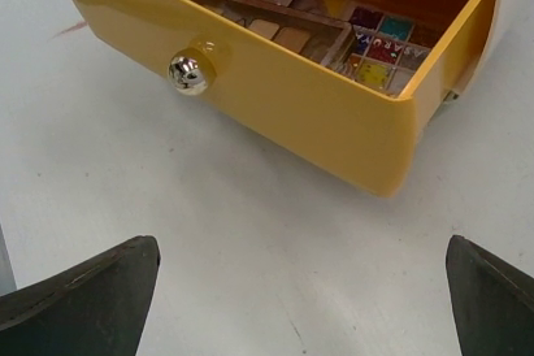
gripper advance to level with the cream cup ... not in frame
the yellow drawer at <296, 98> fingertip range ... 9.9 cm
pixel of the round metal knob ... <189, 69>
